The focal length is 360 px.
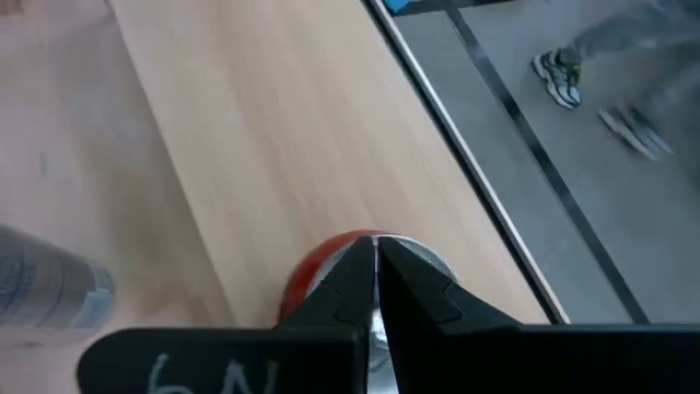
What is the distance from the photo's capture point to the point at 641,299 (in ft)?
4.60

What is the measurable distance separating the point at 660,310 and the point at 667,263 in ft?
0.75

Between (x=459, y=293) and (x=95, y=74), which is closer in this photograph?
(x=459, y=293)

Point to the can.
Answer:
(315, 271)

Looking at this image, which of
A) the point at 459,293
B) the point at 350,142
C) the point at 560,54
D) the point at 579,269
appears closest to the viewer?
the point at 459,293

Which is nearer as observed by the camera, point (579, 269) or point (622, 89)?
point (579, 269)

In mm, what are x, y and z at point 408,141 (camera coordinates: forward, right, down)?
(280, 48, -41)

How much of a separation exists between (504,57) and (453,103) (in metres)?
0.45

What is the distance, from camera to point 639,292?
141.0 centimetres

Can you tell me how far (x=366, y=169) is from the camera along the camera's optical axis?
26.3cm

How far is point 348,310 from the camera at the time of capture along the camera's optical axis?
0.205 feet

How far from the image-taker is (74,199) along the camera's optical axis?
24.6 centimetres

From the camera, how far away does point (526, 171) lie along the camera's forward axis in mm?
1468

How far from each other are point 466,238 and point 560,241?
1365 mm

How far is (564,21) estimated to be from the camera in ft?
6.20

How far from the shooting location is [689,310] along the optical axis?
56.95 inches

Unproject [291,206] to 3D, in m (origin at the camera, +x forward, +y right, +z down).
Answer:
(0.239, -0.038, 0.008)

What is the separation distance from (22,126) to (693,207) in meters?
2.34
